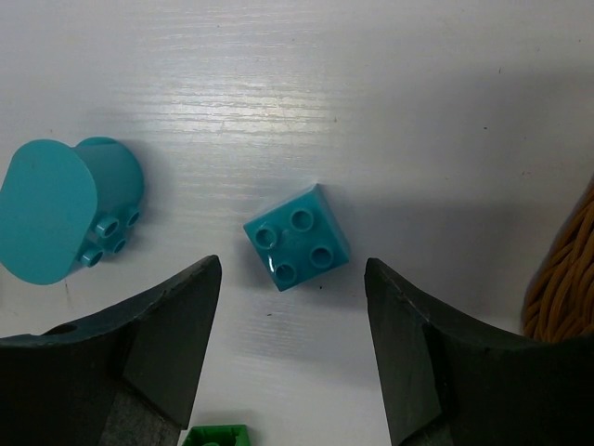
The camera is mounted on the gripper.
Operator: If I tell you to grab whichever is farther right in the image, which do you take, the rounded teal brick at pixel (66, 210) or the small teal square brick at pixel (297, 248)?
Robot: the small teal square brick
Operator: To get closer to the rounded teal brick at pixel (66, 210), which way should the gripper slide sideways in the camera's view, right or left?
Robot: left
